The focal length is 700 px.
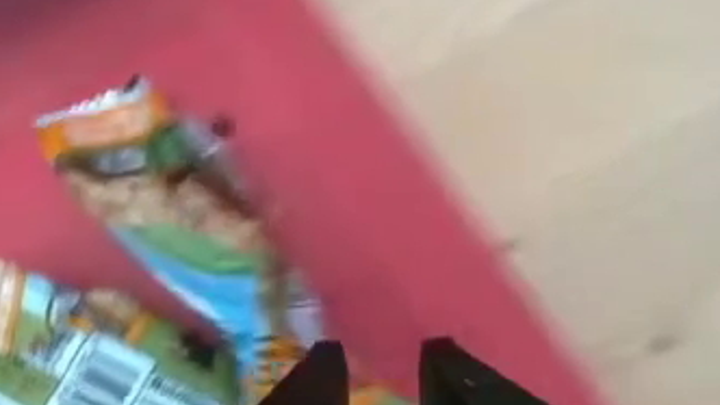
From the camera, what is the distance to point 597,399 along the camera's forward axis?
194mm

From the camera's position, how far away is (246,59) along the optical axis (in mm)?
204

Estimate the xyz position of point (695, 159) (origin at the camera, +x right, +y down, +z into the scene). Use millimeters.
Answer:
(95, -12, 208)

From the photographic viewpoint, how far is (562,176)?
20.4cm

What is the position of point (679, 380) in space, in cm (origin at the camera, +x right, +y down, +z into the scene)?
(8.7, 4.9, 19.6)

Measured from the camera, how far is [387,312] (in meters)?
0.190

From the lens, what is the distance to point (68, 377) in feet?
0.541

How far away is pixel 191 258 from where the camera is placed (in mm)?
180

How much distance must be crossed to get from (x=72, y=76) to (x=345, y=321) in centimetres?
10.4

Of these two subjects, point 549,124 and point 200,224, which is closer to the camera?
point 200,224

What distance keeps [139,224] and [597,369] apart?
0.427 ft

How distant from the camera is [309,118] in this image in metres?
0.202

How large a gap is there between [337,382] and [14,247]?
13.5 cm

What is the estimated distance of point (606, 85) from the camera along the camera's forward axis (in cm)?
21.0

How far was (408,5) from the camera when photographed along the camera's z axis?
0.211 metres

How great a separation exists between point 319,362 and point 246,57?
0.423 ft

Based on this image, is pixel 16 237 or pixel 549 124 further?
pixel 549 124

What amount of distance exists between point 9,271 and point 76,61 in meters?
0.063

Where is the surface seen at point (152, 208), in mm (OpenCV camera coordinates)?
(-55, 2, 183)

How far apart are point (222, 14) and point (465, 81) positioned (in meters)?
0.073
